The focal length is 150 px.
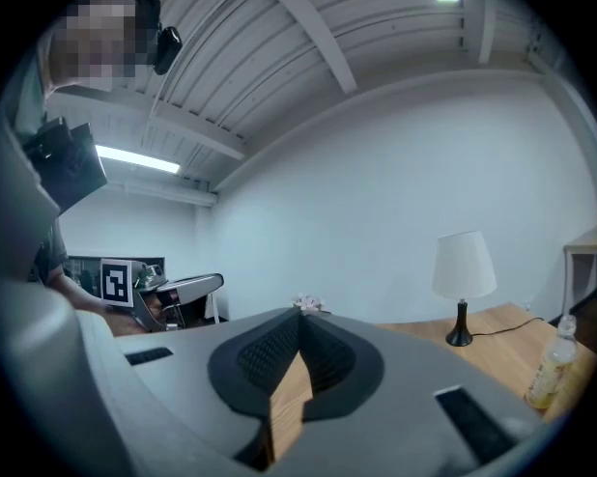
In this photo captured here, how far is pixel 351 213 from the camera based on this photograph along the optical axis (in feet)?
3.283

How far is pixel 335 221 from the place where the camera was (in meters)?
1.075

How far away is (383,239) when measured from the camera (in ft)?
2.882

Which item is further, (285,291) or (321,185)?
(285,291)

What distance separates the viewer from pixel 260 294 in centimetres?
159.6

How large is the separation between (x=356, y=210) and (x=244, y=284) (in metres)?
1.561

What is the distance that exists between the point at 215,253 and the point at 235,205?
2.946 feet

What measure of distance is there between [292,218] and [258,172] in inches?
30.32

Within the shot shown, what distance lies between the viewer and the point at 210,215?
2354 mm

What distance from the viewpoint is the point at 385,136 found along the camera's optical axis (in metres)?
0.794

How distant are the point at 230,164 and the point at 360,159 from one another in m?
1.753

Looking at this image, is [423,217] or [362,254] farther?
[362,254]

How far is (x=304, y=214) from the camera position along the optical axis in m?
1.236

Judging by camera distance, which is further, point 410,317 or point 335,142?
point 335,142

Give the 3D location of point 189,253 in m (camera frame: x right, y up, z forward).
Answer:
(-2.008, -0.280, 2.341)

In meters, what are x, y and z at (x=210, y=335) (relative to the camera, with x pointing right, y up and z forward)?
(-0.041, -0.045, 0.054)

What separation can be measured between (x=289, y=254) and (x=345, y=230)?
1.859ft

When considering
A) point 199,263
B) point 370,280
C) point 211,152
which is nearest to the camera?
point 370,280

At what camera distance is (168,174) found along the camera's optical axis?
193.1cm

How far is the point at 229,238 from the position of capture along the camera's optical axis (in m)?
1.962

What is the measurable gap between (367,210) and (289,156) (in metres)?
0.904

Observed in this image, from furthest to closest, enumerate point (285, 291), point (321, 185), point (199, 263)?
point (199, 263)
point (285, 291)
point (321, 185)

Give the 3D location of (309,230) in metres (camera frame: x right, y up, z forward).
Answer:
(0.092, 0.068, 1.212)
